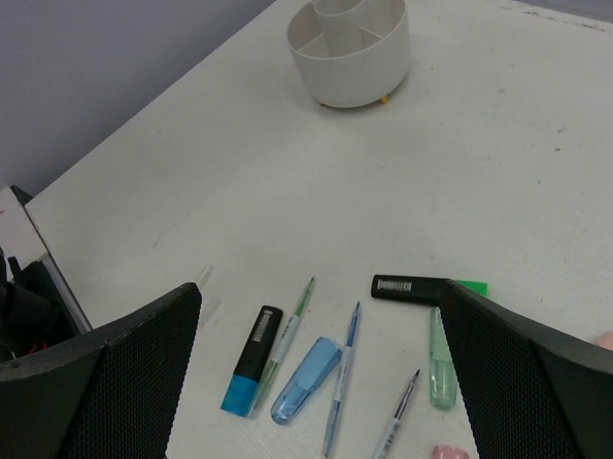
z offset point [529, 58] from point [470, 438] (cm): 18.5
front-most of point [276, 87], point [587, 352]: point [587, 352]
viewer distance to point [241, 46] (cm): 69.9
Euclidean distance point [35, 99] to point [587, 352] (cm): 74.9
